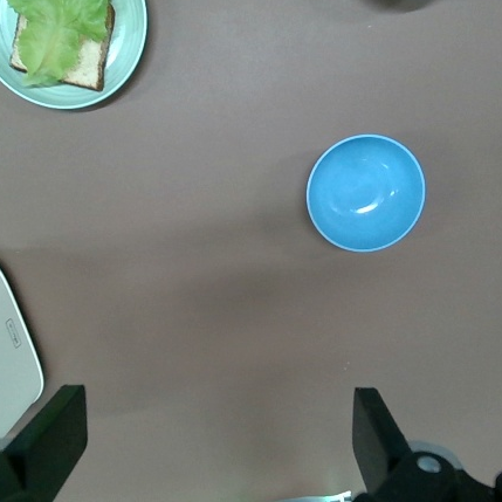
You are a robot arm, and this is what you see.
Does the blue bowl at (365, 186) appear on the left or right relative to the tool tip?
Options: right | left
right
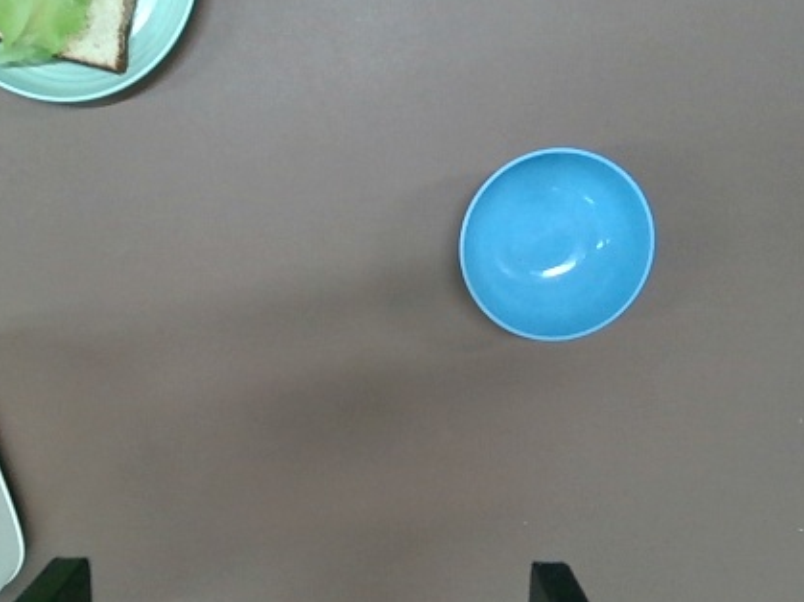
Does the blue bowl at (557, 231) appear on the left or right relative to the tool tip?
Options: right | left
right
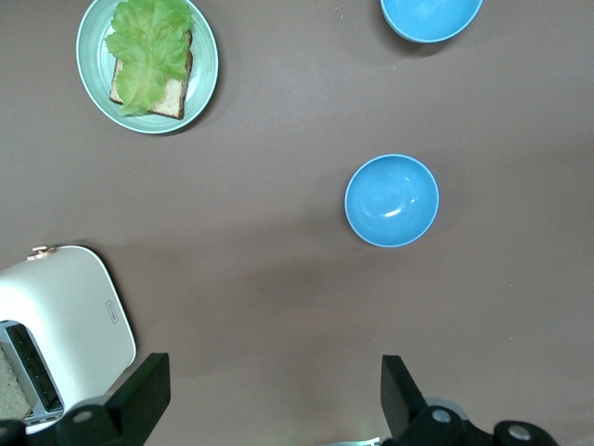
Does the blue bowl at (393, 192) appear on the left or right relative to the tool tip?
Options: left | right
right
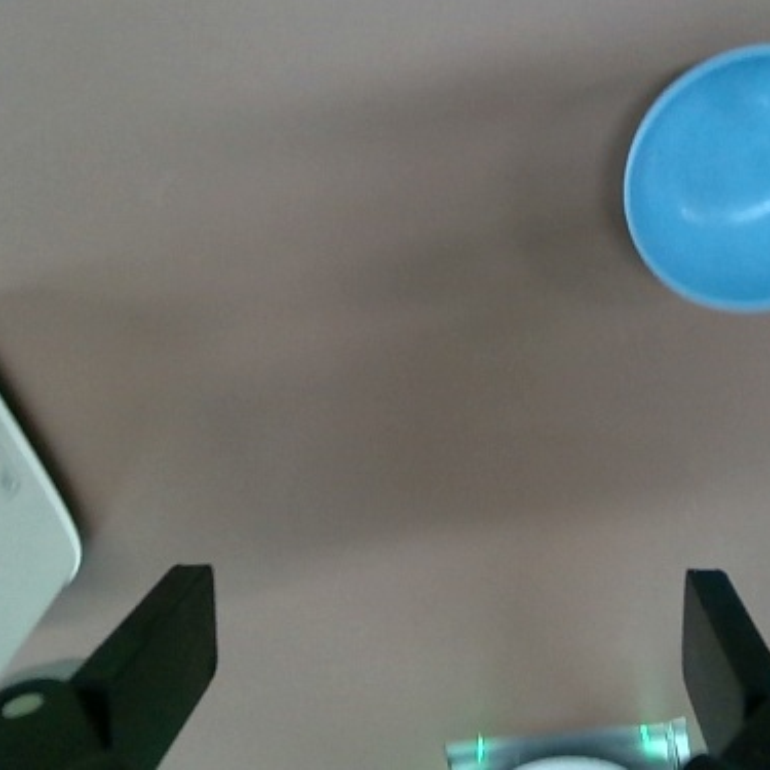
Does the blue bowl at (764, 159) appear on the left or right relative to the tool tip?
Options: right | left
right
